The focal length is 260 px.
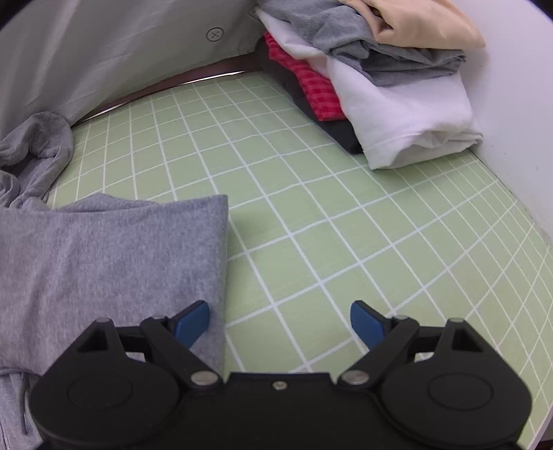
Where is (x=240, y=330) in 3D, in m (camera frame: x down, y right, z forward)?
(0.062, -0.028, 0.161)

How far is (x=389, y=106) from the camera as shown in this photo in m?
0.206

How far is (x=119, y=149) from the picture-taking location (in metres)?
0.269

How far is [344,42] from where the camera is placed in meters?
0.201

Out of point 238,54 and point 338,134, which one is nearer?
point 338,134

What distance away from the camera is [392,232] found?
21.7 centimetres

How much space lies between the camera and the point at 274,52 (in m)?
0.289

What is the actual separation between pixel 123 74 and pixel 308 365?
0.443 m

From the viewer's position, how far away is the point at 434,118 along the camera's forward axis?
0.208m

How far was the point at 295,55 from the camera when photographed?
0.273m

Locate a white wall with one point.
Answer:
[518, 104]

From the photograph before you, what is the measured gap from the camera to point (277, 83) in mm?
384

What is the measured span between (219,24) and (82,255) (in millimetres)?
381

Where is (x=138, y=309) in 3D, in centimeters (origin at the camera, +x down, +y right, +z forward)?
(4.9, -9.7, 14.9)

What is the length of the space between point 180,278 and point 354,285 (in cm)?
12.8

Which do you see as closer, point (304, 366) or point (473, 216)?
point (304, 366)

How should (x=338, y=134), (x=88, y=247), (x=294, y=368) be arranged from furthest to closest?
(x=338, y=134)
(x=88, y=247)
(x=294, y=368)

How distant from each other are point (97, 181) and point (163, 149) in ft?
0.291
